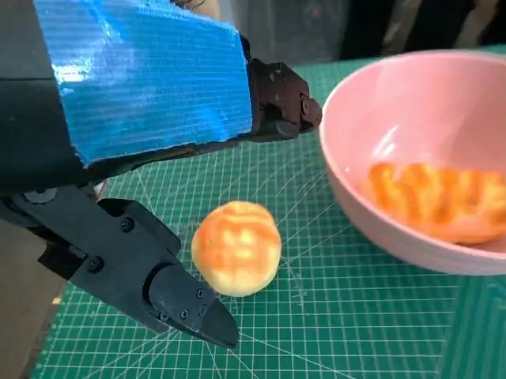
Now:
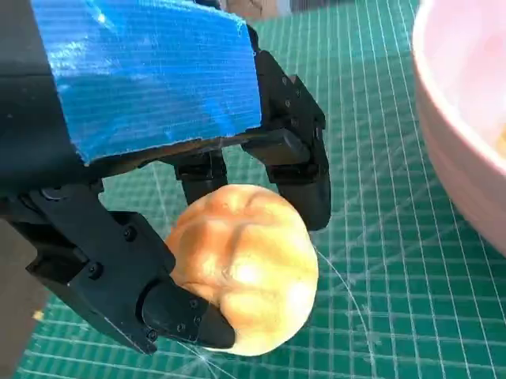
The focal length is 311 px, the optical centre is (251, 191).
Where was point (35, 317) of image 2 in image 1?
[54, 302]
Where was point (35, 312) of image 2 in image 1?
[54, 299]
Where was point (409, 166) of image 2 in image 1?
[326, 189]
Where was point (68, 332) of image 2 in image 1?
[87, 309]
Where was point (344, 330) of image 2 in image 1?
[285, 289]
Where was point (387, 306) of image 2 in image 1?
[310, 274]
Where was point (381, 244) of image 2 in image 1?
[308, 238]
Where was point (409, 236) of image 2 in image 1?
[324, 232]
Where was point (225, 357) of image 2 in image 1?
hidden
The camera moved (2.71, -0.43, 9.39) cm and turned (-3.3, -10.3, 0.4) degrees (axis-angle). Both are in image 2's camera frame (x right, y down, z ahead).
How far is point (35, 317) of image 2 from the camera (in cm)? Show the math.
In image 1: (54, 302)
Lens distortion: small
Corrected for the turn = (54, 302) rotated by (3.3, 10.3, -0.4) degrees = (128, 274)
Parallax in x = 128 - 35 = 93 px
Pixels from centre = 128 - 251 = -123 px
Depth = (focal length * move right - pixels from centre * move ahead) / parallax = (311 * 2.71 - (-123) * 9.39) / 93 = (842.81 - (-1154.97)) / 93 = 1997.78 / 93 = 21.5 cm
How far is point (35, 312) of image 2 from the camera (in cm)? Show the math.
In image 1: (54, 299)
Lens distortion: small
Corrected for the turn = (54, 299) rotated by (3.3, 10.3, -0.4) degrees = (128, 272)
Parallax in x = 128 - 35 = 93 px
Pixels from centre = 128 - 251 = -123 px
Depth = (focal length * move right - pixels from centre * move ahead) / parallax = (311 * 2.71 - (-123) * 9.39) / 93 = (842.81 - (-1154.97)) / 93 = 1997.78 / 93 = 21.5 cm
